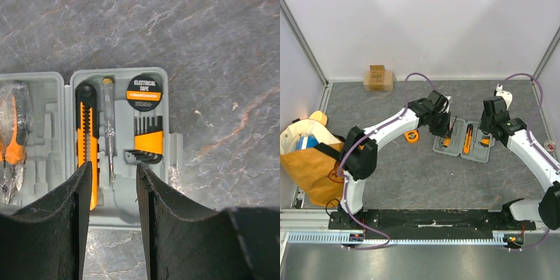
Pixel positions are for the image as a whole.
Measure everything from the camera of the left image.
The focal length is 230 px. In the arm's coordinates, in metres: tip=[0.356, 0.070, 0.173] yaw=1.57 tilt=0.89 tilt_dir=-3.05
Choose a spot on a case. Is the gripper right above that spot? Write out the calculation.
Case: at (50, 125)
Spot straight below the gripper: (127, 154)
Offset right in the picture ≈ -0.099 m
Offset up in the picture ≈ 0.040 m
Picture right, in the arm's axes = (cos(yaw), sin(yaw)) = (cos(1.57), sin(1.57)) = (0.001, 1.000)
Picture up, in the arm's axes = (-sin(yaw), cos(yaw)) = (-1.000, 0.001)
Move = offset right × picture right + offset up × picture up = -0.099 × (0.001, 1.000) + 0.040 × (-1.000, 0.001) = (-0.040, -0.099) m
Goal = tip + move = (0.356, 0.070) + (-0.040, -0.099) = (0.316, -0.029) m
Length of the move = √((-0.040)² + (-0.099)²) = 0.107 m
Lined up (within 0.02 m)? 0.107 ≥ 0.02, so no
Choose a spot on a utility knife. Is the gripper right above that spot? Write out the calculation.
Utility knife: at (83, 125)
Spot straight below the gripper: (127, 154)
Offset right in the picture ≈ -0.055 m
Offset up in the picture ≈ 0.038 m
Picture right, in the arm's axes = (cos(yaw), sin(yaw)) = (cos(1.57), sin(1.57)) = (0.001, 1.000)
Picture up, in the arm's axes = (-sin(yaw), cos(yaw)) = (-1.000, 0.001)
Move = offset right × picture right + offset up × picture up = -0.055 × (0.001, 1.000) + 0.038 × (-1.000, 0.001) = (-0.038, -0.055) m
Goal = tip + move = (0.356, 0.070) + (-0.038, -0.055) = (0.318, 0.015) m
Length of the move = √((-0.038)² + (-0.055)²) = 0.067 m
Lined up (within 0.02 m)? 0.067 ≥ 0.02, so no
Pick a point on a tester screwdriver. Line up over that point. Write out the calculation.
Tester screwdriver: at (108, 113)
Spot straight below the gripper: (127, 154)
Offset right in the picture ≈ -0.024 m
Offset up in the picture ≈ 0.052 m
Picture right, in the arm's axes = (cos(yaw), sin(yaw)) = (cos(1.57), sin(1.57)) = (0.001, 1.000)
Picture up, in the arm's axes = (-sin(yaw), cos(yaw)) = (-1.000, 0.001)
Move = offset right × picture right + offset up × picture up = -0.024 × (0.001, 1.000) + 0.052 × (-1.000, 0.001) = (-0.052, -0.024) m
Goal = tip + move = (0.356, 0.070) + (-0.052, -0.024) = (0.304, 0.046) m
Length of the move = √((-0.052)² + (-0.024)²) = 0.057 m
Lined up before moving (within 0.02 m)? 0.057 ≥ 0.02, so no
